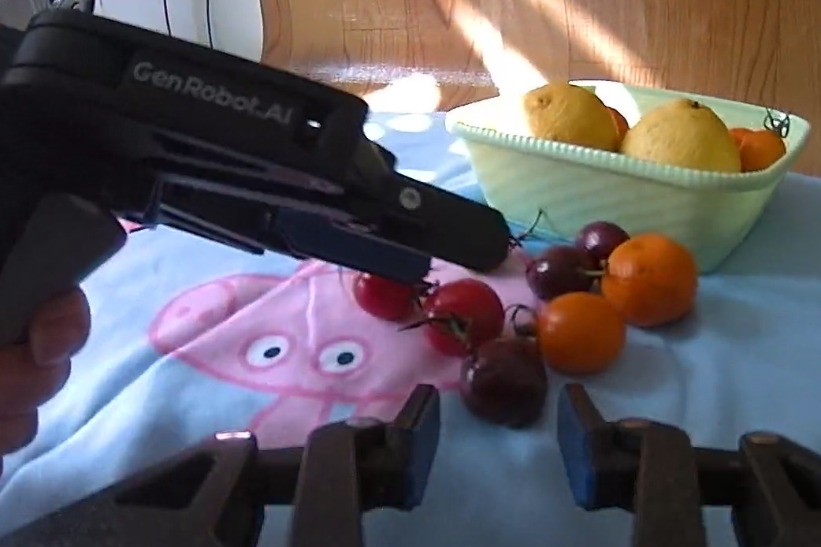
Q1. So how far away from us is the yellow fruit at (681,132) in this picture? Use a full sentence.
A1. The camera's distance to the yellow fruit at (681,132) comes out to 279 mm.

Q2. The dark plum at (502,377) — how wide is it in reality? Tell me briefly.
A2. The dark plum at (502,377) has a width of 27 mm.

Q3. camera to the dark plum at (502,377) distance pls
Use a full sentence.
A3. The distance from the camera to the dark plum at (502,377) is 178 mm.

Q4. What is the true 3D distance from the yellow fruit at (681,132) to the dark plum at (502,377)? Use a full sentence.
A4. A string stretched from the yellow fruit at (681,132) to the dark plum at (502,377) would measure 169 mm.

